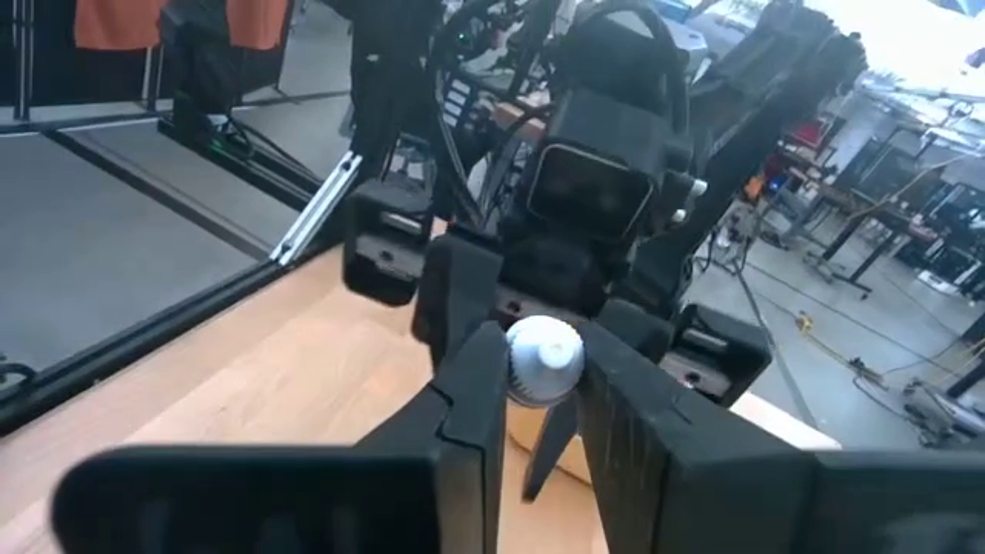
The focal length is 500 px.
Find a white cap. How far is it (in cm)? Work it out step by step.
Position in the image: (542, 354)
Edge pixels: (544, 316), (544, 407)
Size in pixels = 407 - 316 = 91 px
Real size ≈ 1.7 cm
Depth = focal length * real size / size in pixels = 500 * 1.7 / 91 = 9.3 cm
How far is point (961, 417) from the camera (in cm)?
323.9
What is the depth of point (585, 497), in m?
0.446
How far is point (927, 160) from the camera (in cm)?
438.1
